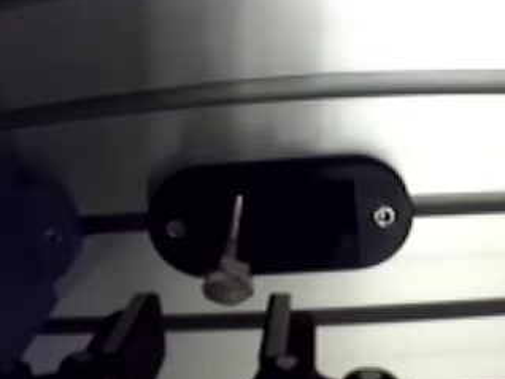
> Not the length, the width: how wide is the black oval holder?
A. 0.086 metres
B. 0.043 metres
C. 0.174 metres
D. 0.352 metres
B. 0.043 metres
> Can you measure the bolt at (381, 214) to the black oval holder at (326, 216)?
0.022 metres
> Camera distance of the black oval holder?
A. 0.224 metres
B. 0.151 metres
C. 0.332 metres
A. 0.224 metres
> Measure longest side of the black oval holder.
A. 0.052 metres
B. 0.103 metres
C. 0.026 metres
B. 0.103 metres
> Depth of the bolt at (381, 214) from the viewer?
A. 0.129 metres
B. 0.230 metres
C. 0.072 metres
B. 0.230 metres
